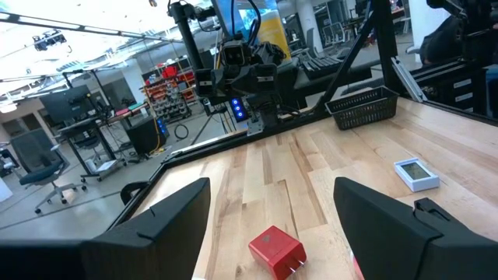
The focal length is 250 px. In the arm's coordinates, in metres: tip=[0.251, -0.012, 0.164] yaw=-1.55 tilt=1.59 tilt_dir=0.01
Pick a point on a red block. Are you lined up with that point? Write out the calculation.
Red block: pixel (276, 250)
Spot straight below the gripper: below the image
Offset right in the image ≈ -0.035 m
Offset up in the image ≈ 0.134 m
Image right, in the arm's axes = (cos(yaw), sin(yaw)) = (cos(-1.55), sin(-1.55)) = (0.021, -1.000)
Image up, in the arm's axes = (-sin(yaw), cos(yaw)) = (1.000, 0.021)
Move = offset right × image right + offset up × image up = -0.035 × (0.021, -1.000) + 0.134 × (1.000, 0.021) = (0.133, 0.038) m
New position = tip + move = (0.251, -0.012) + (0.133, 0.038) = (0.384, 0.026) m
Length of the move = √(0.133² + 0.038²) = 0.138 m
Lined up (within 0.02 m)? 0.138 ≥ 0.02, so no
